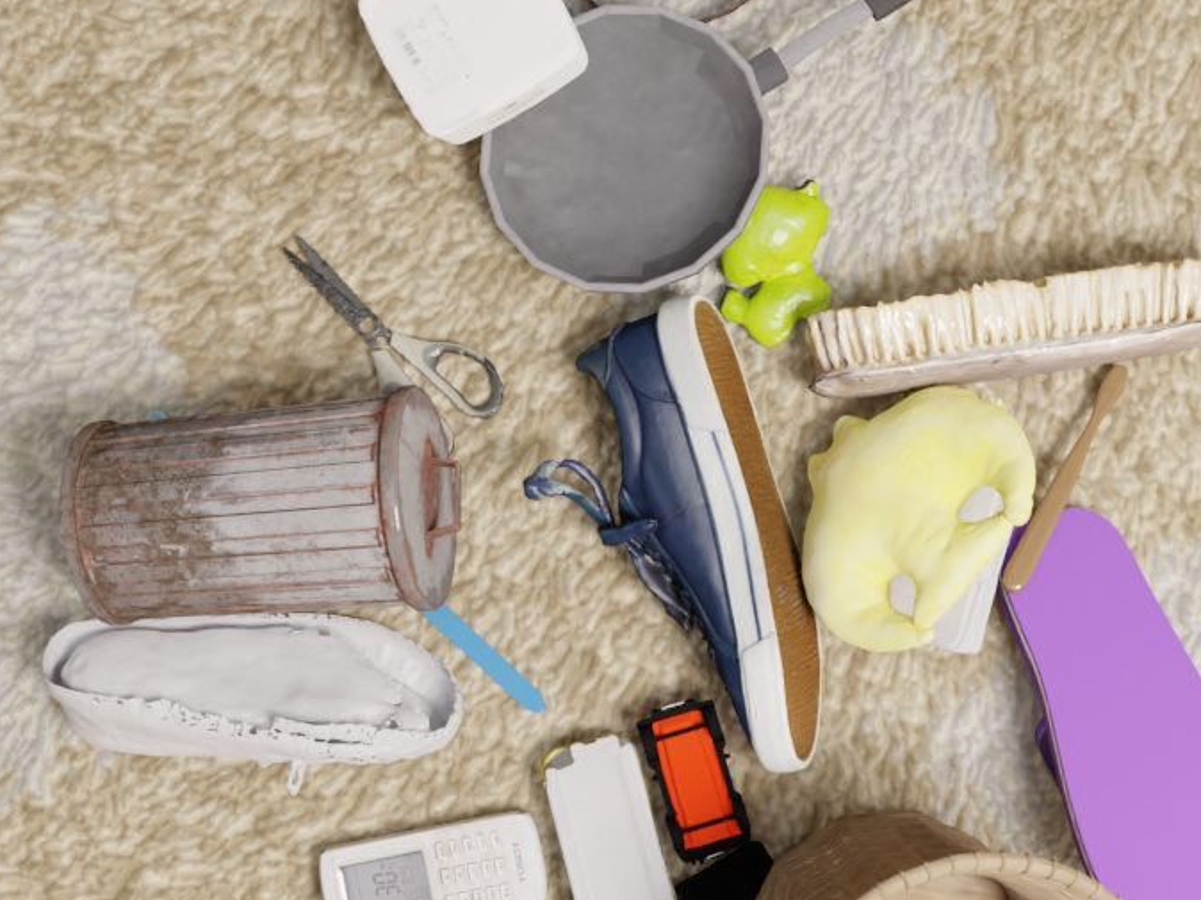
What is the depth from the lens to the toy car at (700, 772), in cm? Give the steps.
Opposite edges: (671, 705), (718, 855)
True size across the line of sight ≈ 9.8 cm
Size in the image = √((718 - 671)² + (855 - 705)²) = 157 px
Focal length ≈ 1640 px
Distance from the camera = focal length · true size / size in the image = 1640 · 9.8 / 157 = 102.4 cm
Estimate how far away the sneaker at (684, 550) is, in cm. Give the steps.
Opposite edges: (636, 318), (781, 774)
True size across the line of sight ≈ 29.1 cm
Size in the image = √((781 - 636)² + (774 - 318)²) = 478 px
Distance from the camera = focal length · true size / size in the image = 1640 · 29.1 / 478 = 99.8 cm
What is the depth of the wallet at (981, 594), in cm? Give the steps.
Opposite edges: (1000, 493), (895, 609)
True size across the line of sight ≈ 9.7 cm
Size in the image = √((1000 - 895)² + (609 - 493)²) = 156 px
Distance from the camera = focal length · true size / size in the image = 1640 · 9.7 / 156 = 102.0 cm
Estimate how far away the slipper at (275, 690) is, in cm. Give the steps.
Opposite edges: (56, 701), (460, 701)
True size across the line of sight ≈ 24.6 cm
Size in the image = 460 - 56 = 404 px
Distance from the camera = focal length · true size / size in the image = 1640 · 24.6 / 404 = 99.9 cm
